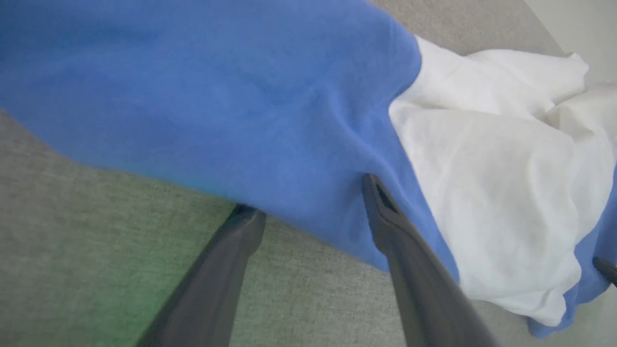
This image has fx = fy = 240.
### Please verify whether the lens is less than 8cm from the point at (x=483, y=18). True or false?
False.

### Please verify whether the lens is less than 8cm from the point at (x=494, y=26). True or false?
False.

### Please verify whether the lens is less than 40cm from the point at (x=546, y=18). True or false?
True.

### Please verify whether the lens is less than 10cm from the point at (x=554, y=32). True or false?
False.

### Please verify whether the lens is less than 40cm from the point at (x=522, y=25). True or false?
True.

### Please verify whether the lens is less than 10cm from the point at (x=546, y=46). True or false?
False.

